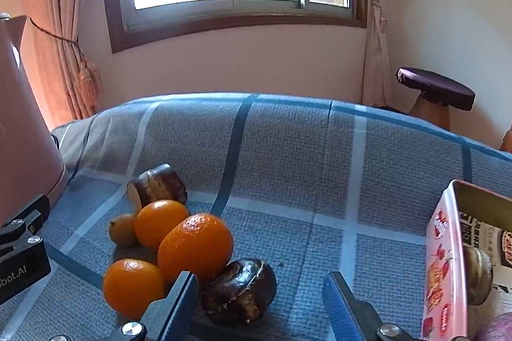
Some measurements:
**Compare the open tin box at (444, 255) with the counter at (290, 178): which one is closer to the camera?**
the open tin box

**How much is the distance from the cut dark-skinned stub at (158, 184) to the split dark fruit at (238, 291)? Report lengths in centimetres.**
11.2 cm

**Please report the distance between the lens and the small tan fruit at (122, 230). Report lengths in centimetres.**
17.7 cm

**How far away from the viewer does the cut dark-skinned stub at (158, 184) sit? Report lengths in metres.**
0.192 m

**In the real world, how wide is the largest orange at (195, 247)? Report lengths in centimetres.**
4.4 cm

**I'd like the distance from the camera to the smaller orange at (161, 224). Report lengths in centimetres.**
16.8 cm

